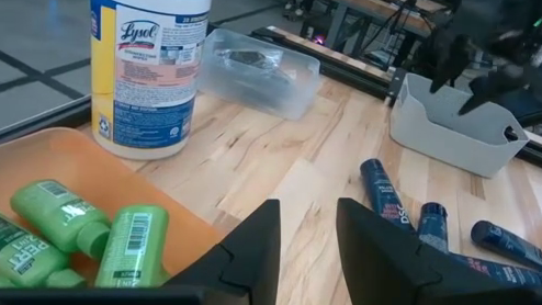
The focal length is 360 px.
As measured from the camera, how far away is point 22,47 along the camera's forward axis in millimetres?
2318

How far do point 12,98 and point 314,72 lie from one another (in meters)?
1.931

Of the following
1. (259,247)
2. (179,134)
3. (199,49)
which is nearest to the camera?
(259,247)

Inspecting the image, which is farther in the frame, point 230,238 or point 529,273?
point 529,273

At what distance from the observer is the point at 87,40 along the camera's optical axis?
2.657 meters

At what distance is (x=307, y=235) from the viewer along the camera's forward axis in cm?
36.5

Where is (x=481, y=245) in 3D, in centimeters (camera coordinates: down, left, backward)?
(11.1, -25.1, -41.6)

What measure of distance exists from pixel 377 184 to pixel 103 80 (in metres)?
0.323

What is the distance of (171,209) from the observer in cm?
26.1

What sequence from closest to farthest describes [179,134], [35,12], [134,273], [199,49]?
[134,273] < [199,49] < [179,134] < [35,12]

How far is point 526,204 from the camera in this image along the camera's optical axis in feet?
1.730

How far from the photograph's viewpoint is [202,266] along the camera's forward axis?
0.065 meters

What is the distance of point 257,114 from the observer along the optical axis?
538mm

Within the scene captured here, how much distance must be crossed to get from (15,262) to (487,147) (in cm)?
58.3

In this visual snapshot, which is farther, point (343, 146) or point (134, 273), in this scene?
point (343, 146)

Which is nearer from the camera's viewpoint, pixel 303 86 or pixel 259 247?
pixel 259 247

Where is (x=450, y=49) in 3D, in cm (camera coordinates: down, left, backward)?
(-13.6, -23.9, -46.2)

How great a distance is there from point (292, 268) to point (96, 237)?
0.550 ft

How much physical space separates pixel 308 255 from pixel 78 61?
250.4 cm

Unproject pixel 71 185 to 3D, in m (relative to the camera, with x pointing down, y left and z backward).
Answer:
(0.028, 0.169, -0.305)

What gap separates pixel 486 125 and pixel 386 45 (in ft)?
10.049

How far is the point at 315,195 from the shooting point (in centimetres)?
41.9

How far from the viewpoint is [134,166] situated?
15.00 inches
